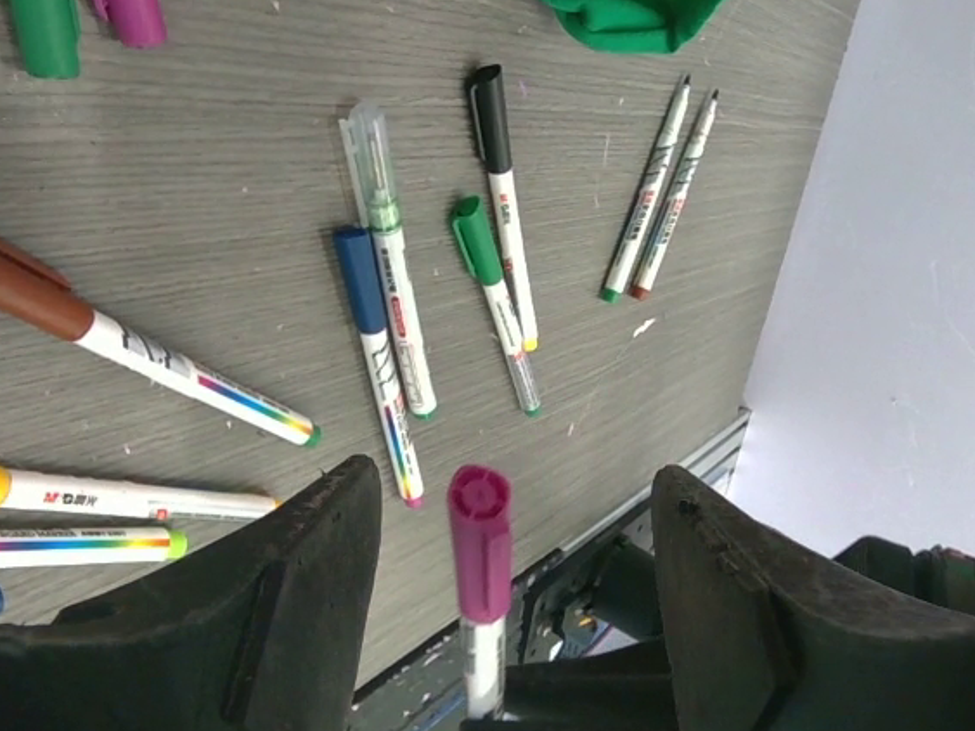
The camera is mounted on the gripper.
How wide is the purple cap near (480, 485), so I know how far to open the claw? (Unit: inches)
approx. 0.4 inches

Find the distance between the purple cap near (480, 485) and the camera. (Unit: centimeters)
approx. 14.2 centimeters

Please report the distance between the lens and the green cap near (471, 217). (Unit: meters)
approx. 0.299 meters

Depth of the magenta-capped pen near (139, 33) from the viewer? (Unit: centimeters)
approx. 17.6 centimeters

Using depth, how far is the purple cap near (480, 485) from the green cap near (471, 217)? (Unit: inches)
approx. 7.0 inches

